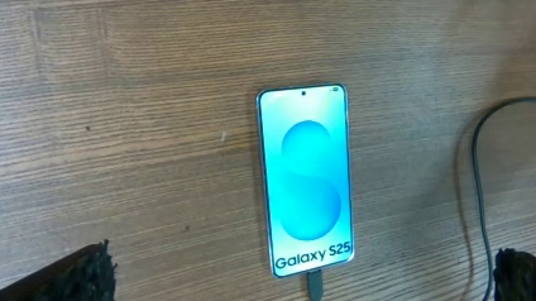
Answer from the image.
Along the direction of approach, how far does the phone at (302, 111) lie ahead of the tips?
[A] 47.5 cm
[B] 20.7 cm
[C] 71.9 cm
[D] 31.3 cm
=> B
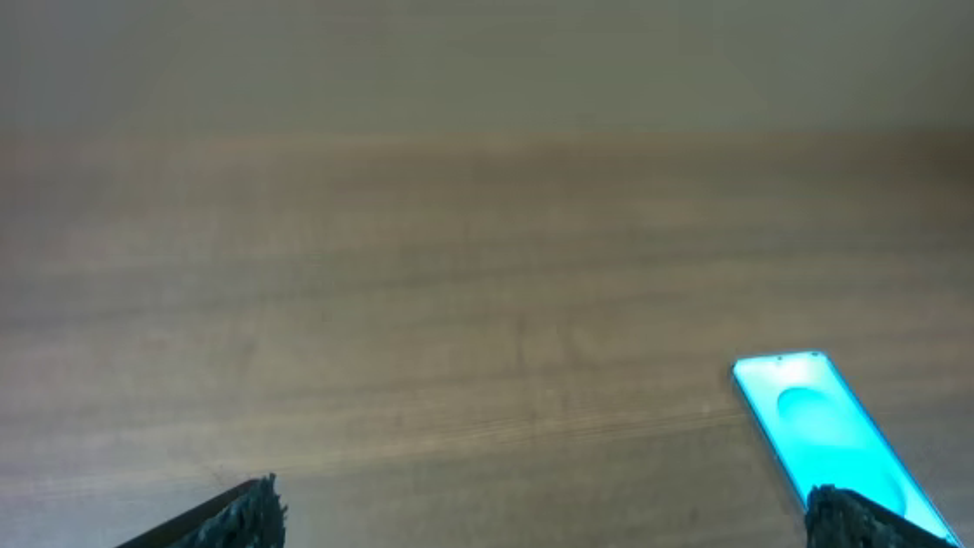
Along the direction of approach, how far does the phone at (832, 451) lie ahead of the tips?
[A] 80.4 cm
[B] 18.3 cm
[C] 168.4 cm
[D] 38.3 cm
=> B
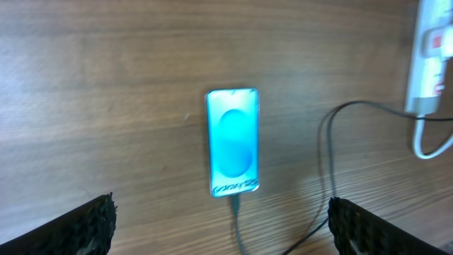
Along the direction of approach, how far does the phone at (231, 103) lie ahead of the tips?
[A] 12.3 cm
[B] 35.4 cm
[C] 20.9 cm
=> C
